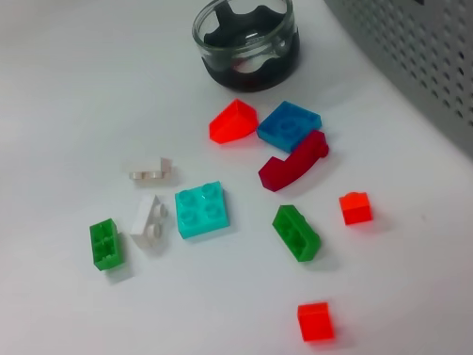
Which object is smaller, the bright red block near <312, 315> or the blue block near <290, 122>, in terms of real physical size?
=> The bright red block
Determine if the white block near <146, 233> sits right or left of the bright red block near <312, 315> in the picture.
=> Left
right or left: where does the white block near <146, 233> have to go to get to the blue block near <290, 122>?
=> Right
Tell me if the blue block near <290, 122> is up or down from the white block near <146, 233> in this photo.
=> Up
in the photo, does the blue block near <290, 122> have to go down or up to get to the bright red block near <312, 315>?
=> Down
